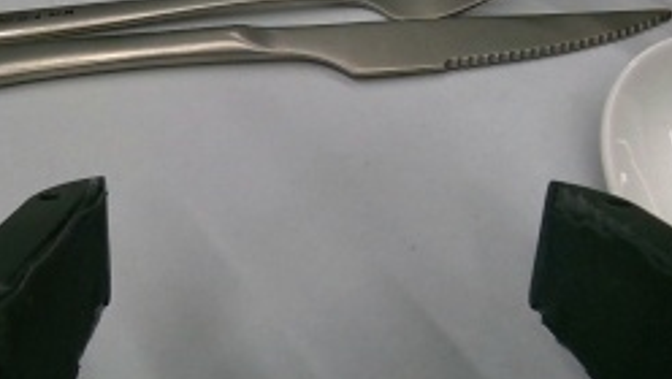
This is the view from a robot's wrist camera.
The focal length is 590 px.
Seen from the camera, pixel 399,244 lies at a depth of 13.6 cm.
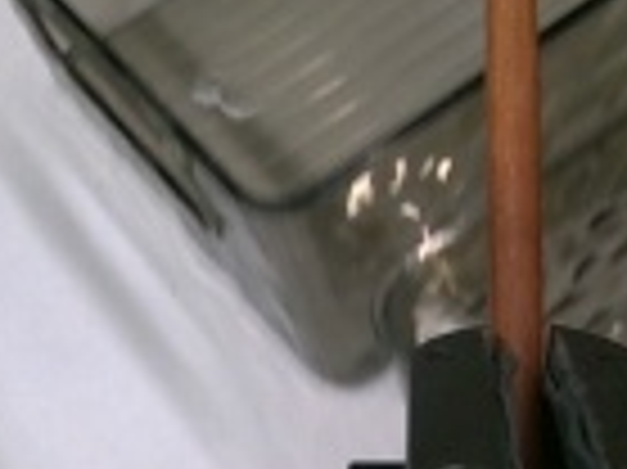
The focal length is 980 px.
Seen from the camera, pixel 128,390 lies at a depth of 24.7 cm.
